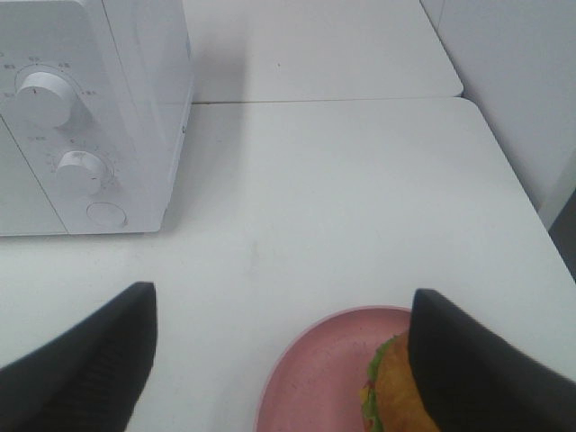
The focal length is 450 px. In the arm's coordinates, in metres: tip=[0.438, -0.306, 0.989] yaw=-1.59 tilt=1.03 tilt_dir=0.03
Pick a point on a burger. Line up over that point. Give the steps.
Burger: pixel (392, 392)
Going straight down, the gripper lands: below the image
Gap right in the image ≈ 0.050 m
Gap up in the image ≈ 0.036 m
Image right, in the arm's axes = (cos(yaw), sin(yaw)) = (cos(-1.59), sin(-1.59)) = (-0.019, -1.000)
Image up, in the arm's axes = (-sin(yaw), cos(yaw)) = (1.000, -0.019)
Move = gap right × image right + gap up × image up = 0.050 × (-0.019, -1.000) + 0.036 × (1.000, -0.019) = (0.035, -0.051) m
Target = tip + move = (0.438, -0.306) + (0.035, -0.051) = (0.473, -0.357) m
Length of the move = √(0.035² + (-0.051)²) = 0.062 m
Lined up before moving (within 0.02 m)? 0.062 ≥ 0.02, so no
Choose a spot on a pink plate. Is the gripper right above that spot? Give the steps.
Pink plate: pixel (310, 373)
Going straight down, the gripper lands: below the image
Gap right in the image ≈ 0.001 m
Gap up in the image ≈ 0.070 m
Image right, in the arm's axes = (cos(yaw), sin(yaw)) = (cos(-1.59), sin(-1.59)) = (-0.019, -1.000)
Image up, in the arm's axes = (-sin(yaw), cos(yaw)) = (1.000, -0.019)
Move = gap right × image right + gap up × image up = 0.001 × (-0.019, -1.000) + 0.070 × (1.000, -0.019) = (0.070, -0.002) m
Target = tip + move = (0.438, -0.306) + (0.070, -0.002) = (0.508, -0.308) m
Length of the move = √(0.070² + (-0.002)²) = 0.070 m
Lined up (within 0.02 m)? 0.070 ≥ 0.02, so no
